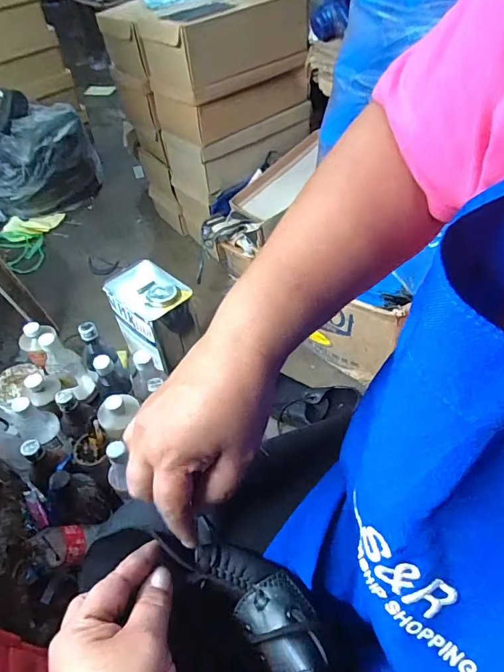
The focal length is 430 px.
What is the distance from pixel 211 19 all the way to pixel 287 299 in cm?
85.3

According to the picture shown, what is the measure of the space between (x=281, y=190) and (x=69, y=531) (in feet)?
2.91

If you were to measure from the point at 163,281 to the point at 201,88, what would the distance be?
38.9 centimetres

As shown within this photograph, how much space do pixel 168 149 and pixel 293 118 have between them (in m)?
0.31

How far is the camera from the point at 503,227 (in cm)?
14.0

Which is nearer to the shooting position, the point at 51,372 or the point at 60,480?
the point at 60,480

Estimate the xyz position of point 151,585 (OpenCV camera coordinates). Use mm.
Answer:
(-62, 154, 248)

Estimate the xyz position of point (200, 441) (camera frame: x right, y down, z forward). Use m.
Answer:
(-0.030, 0.061, 0.239)

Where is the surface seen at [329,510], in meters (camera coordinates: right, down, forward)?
(0.054, 0.122, 0.291)

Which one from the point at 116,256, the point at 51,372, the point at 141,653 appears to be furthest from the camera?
the point at 116,256

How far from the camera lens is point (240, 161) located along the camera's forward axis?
1072mm

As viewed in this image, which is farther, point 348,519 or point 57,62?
point 57,62

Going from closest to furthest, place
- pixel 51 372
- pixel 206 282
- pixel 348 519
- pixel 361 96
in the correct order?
1. pixel 348 519
2. pixel 361 96
3. pixel 51 372
4. pixel 206 282

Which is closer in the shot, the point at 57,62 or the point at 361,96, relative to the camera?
the point at 361,96

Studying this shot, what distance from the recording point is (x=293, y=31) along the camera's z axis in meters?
1.06

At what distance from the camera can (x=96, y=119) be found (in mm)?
1914

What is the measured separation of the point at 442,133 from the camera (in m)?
0.25

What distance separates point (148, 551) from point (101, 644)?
0.222 ft

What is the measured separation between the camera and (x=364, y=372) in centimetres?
89.0

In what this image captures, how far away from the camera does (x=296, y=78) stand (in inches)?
41.91

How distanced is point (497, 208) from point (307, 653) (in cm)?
24.4

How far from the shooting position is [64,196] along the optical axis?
141.9 cm

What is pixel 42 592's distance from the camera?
58.6 centimetres
